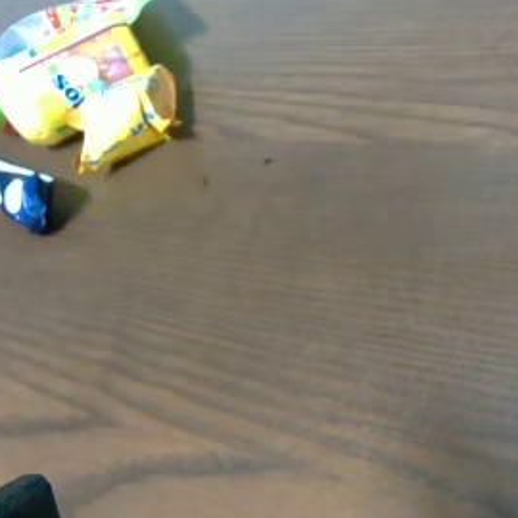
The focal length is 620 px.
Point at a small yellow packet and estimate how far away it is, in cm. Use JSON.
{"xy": [129, 121], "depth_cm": 36.4}
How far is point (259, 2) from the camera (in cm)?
46.8
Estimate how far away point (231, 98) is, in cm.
39.7
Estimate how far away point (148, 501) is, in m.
0.239
